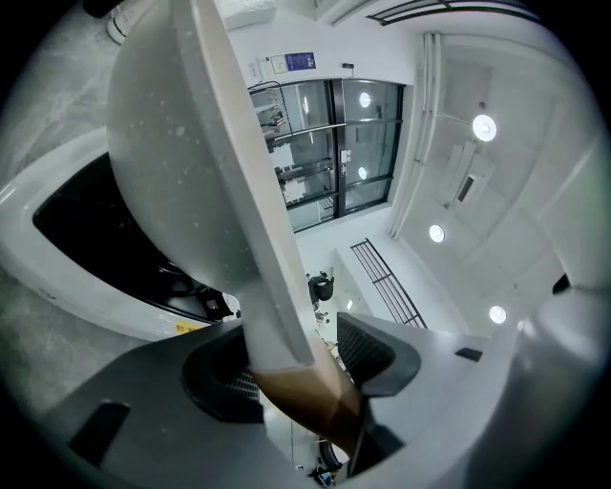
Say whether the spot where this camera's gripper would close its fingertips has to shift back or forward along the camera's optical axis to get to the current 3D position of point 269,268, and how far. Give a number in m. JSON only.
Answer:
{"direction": "back", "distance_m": 0.023}

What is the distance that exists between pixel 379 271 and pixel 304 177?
11.288 feet

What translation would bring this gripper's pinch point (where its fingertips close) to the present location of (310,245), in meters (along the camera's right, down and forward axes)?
(0.203, -0.004, 4.045)

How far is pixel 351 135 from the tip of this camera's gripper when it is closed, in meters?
3.507

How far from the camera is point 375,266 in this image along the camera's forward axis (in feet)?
13.693

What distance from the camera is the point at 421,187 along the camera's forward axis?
10.740 feet

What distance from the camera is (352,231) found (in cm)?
428.4

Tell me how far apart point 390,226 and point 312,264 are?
3.163 meters

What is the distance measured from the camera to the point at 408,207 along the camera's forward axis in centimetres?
364.9

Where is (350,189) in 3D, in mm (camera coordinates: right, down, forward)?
(1248, -1443, 3553)

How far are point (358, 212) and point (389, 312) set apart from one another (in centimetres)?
297.5

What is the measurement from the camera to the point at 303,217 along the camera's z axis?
3.724 metres

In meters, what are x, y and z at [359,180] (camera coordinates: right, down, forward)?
(1.460, -1.654, 3.440)

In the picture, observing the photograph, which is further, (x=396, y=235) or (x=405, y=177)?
(x=396, y=235)

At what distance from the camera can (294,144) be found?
2374 millimetres

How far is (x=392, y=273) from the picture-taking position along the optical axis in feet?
12.751

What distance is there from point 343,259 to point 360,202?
5.966 ft

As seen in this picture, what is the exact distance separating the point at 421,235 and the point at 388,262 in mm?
1433

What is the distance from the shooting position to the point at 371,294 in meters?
3.715

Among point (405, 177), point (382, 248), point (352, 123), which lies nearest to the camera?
point (352, 123)

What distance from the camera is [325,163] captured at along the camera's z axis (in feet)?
9.242

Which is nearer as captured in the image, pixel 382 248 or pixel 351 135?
pixel 351 135

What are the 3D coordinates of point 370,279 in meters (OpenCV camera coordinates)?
(2.000, 1.044, 3.978)

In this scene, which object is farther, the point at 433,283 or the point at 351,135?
the point at 433,283

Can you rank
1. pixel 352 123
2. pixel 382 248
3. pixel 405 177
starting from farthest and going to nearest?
pixel 382 248 → pixel 405 177 → pixel 352 123

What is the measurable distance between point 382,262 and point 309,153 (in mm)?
3723

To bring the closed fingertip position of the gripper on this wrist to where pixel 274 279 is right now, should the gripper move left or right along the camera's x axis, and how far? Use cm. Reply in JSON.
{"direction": "left", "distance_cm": 2.6}
